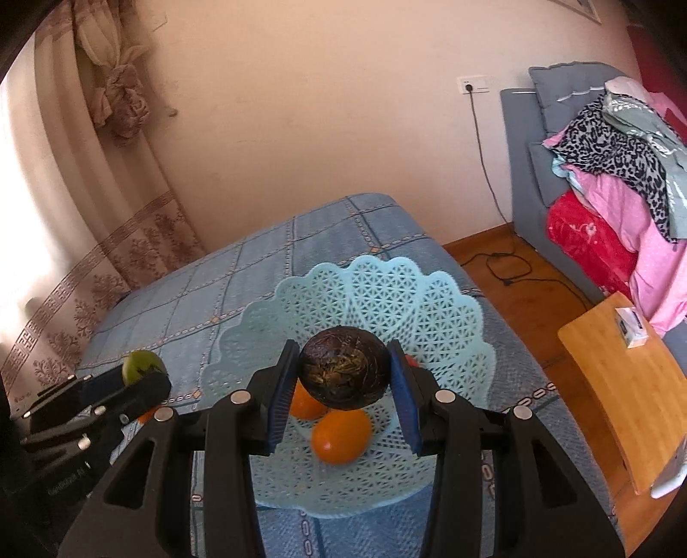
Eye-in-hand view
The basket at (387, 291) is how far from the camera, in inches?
The depth is 9.4 in.
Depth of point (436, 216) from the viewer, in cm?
The depth is 129.4 cm.
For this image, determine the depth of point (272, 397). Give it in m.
Estimated at 0.080 m.
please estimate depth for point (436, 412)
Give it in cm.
I'd say 7.3 cm.
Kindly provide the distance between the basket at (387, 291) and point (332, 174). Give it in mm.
Somewhere around 1017 mm.
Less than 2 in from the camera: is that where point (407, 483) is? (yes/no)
no
